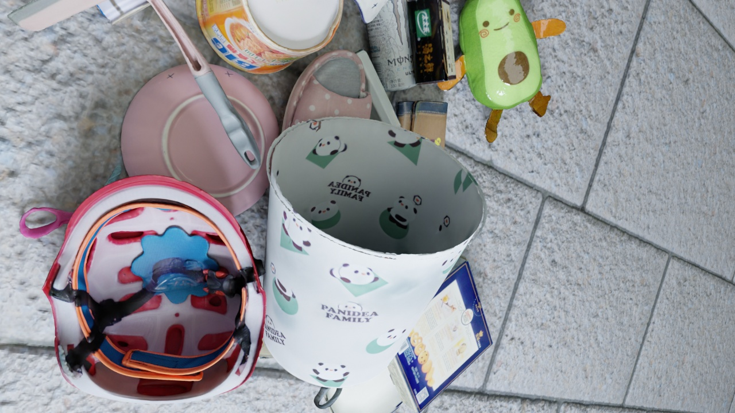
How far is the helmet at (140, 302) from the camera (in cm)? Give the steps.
Edges: (155, 175), (155, 402)
Real size across the view ≈ 24.5 cm
Apparent size = 402 − 175 = 227 px
Focal length ≈ 530 px
Distance = focal length × real size ÷ apparent size = 530 × 24.5 ÷ 227 = 57.2 cm
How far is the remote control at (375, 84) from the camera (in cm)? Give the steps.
Edges: (361, 50), (391, 125)
Real size across the view ≈ 11.2 cm
Apparent size = √((391 − 361)² + (125 − 50)²) = 81 px
Distance = focal length × real size ÷ apparent size = 530 × 11.2 ÷ 81 = 73.3 cm
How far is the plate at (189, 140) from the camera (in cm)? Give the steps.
Edges: (120, 135), (278, 135)
Real size across the view ≈ 18.7 cm
Apparent size = 278 − 120 = 158 px
Distance = focal length × real size ÷ apparent size = 530 × 18.7 ÷ 158 = 62.7 cm
